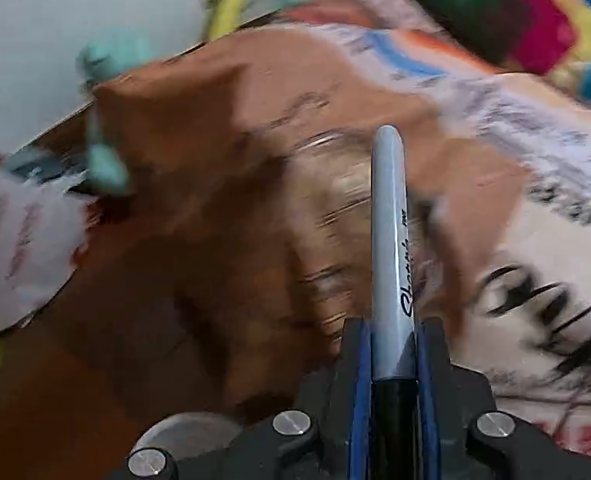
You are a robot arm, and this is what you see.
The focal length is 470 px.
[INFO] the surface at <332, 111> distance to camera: 0.422 m
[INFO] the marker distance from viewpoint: 0.128 m
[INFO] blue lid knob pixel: Not visible
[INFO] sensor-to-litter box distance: Not visible
